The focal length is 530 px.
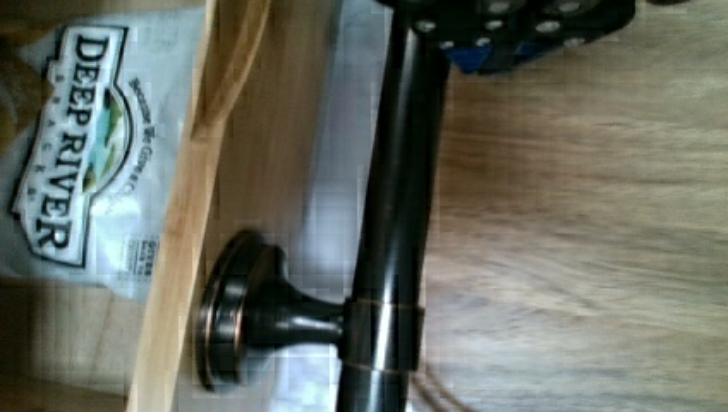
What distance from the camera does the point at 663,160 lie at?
0.225m

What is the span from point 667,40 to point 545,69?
0.174 feet

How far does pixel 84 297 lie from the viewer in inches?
9.48

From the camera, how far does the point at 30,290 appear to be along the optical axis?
244 mm

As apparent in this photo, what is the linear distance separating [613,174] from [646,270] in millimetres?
42

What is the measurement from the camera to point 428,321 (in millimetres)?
228

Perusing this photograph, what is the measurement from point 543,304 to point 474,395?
4.7 centimetres

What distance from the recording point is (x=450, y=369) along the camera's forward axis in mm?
222

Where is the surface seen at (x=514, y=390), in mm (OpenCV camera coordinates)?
(58, 78, 217)

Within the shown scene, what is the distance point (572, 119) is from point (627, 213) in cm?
4.7

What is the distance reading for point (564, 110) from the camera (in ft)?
0.769

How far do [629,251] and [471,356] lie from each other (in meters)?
0.079

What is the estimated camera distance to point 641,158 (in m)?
0.226

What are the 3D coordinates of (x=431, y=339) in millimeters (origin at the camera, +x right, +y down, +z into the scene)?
(25, 59, 226)

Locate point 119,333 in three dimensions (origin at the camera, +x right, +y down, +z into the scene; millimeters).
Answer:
(-113, 59, 237)

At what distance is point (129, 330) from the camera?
0.236 meters

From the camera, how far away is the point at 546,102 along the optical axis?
236 mm

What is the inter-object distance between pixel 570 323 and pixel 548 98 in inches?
3.84
